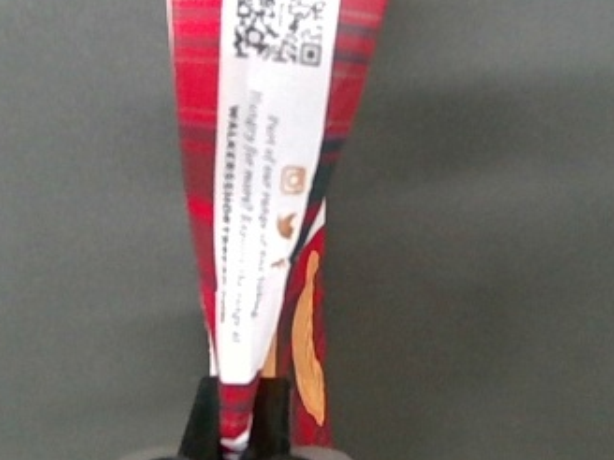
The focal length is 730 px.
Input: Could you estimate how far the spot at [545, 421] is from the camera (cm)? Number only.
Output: 27
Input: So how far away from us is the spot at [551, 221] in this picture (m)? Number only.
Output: 0.25
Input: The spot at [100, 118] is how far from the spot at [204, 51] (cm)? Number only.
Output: 12
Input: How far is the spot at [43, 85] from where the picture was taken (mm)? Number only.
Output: 221
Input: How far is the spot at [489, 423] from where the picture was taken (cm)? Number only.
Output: 27
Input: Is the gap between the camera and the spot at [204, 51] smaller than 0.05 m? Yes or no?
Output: no
